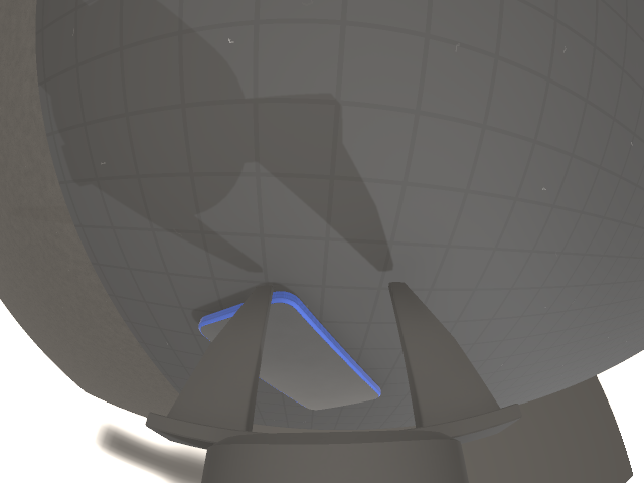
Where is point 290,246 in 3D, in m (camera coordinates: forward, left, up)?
(0.129, 0.015, -0.002)

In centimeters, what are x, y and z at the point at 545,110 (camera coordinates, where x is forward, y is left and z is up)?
(8.3, -10.0, 5.9)

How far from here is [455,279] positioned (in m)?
0.140

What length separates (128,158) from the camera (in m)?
0.102

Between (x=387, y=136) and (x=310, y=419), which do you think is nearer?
(x=387, y=136)

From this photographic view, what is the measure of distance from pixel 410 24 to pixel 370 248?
0.099m

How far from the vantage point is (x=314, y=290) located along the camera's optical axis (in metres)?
0.146

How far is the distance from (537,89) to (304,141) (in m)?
0.106

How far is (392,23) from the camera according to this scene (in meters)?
0.072

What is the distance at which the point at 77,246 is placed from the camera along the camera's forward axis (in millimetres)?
1195

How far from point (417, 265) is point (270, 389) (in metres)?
0.184

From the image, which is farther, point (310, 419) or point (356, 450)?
point (310, 419)

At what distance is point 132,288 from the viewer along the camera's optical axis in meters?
0.153

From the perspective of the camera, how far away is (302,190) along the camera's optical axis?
0.112m

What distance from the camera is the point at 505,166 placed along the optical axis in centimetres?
10.1

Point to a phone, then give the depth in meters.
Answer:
[302,356], 0.172 meters

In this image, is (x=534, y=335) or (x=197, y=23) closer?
(x=197, y=23)

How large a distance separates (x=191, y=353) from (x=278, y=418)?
157mm
